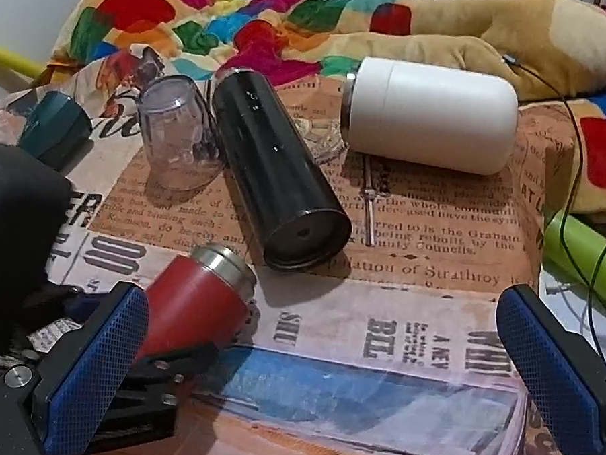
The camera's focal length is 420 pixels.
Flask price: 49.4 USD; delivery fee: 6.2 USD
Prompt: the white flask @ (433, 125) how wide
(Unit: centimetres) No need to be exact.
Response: About 8cm

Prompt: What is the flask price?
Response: The flask price is 49.4 USD.

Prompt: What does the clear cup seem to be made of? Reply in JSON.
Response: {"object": "clear cup", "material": "glass or clear plastic"}

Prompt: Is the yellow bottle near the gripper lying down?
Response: It's red, not yellow, and lying down.

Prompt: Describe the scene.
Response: Several bottles and cups lie or stand on a surface covered with a newspaper-style print. A colourful blanket is bunched up behind them. Blue-padded gripper fingers show at the lower left and right edges.

